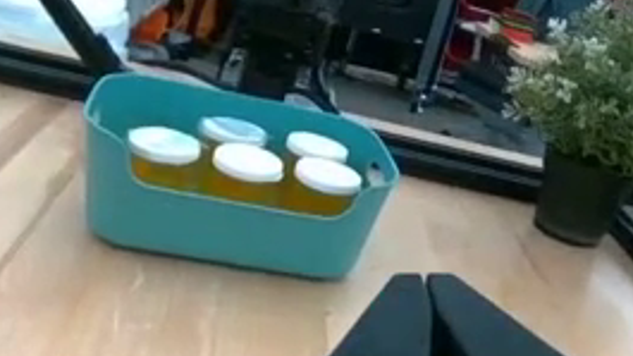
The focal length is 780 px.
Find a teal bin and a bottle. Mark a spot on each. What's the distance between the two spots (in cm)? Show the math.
Teal bin: at (142, 216), depth ≈ 46.9 cm
Bottle: at (163, 151), depth ≈ 47.2 cm
Offset in the image plane ≈ 4.1 cm
Depth offset = 47.2 − 46.9 = 0.3 cm
Distance = √(offset in the image plane² + depth offset²) = √(4.1² + 0.3²) = 4.1 cm
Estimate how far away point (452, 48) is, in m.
4.314
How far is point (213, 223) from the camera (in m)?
0.477
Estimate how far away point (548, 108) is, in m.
0.648
